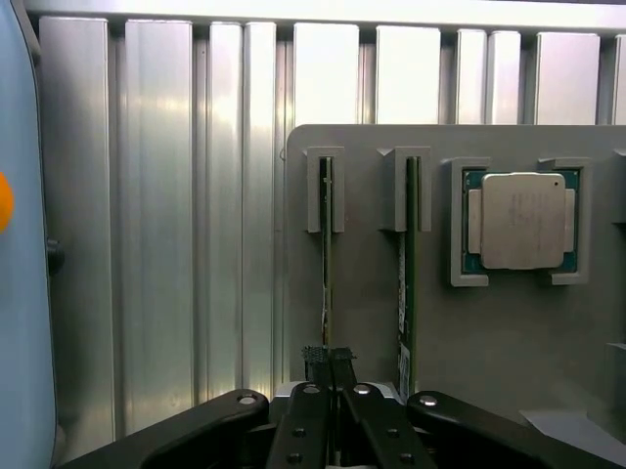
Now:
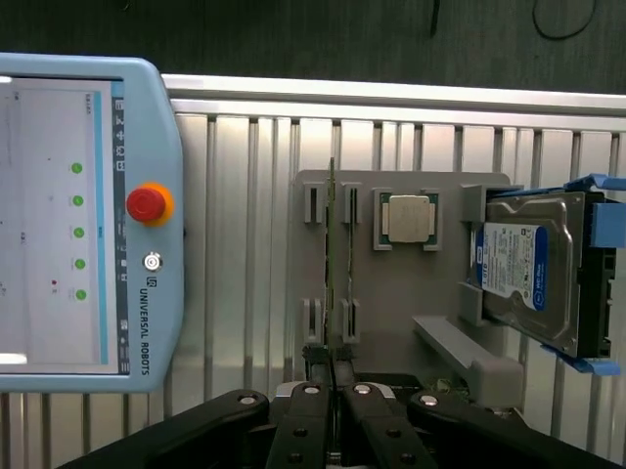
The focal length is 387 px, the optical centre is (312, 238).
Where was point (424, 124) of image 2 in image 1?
[541, 33]
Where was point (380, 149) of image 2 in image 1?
[452, 83]
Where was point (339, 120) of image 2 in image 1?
[373, 27]
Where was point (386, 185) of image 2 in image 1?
[474, 152]
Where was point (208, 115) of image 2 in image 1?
[110, 19]
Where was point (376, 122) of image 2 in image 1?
[445, 30]
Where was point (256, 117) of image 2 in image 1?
[207, 23]
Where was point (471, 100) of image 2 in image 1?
out of view
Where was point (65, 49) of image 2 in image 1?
hidden
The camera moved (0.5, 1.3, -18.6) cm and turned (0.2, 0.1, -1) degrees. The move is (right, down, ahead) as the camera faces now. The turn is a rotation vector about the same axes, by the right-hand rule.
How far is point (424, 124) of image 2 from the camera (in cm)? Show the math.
In image 1: (541, 33)
Lens distortion: small
Corrected for the turn = (541, 33) rotated by (-0.2, -0.1, 1) degrees = (543, 39)
Parallax in x = 543 - 424 = 119 px
Pixels from centre = 543 - 312 = 231 px
Depth = (focal length * move right - pixels from centre * move ahead) / parallax = (387 * 0.5 - 231 * (-18.6)) / 119 = (193.5 - (-4296.6)) / 119 = 4490.1 / 119 = 37.7 cm
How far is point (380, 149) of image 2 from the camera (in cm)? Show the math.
In image 1: (452, 83)
Lens distortion: small
Corrected for the turn = (452, 83) rotated by (-0.2, -0.1, 1) degrees = (454, 87)
Parallax in x = 454 - 380 = 74 px
Pixels from centre = 454 - 312 = 142 px
Depth = (focal length * move right - pixels from centre * move ahead) / parallax = (387 * 0.5 - 142 * (-18.6)) / 74 = (193.5 - (-2641.2)) / 74 = 2834.7 / 74 = 38.3 cm
